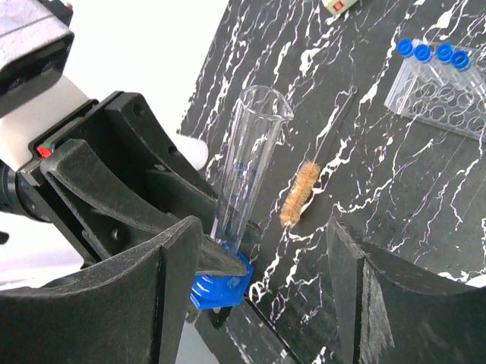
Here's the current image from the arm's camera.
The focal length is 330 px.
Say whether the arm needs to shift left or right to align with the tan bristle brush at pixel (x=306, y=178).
right
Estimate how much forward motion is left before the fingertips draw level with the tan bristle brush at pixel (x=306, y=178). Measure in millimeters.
207
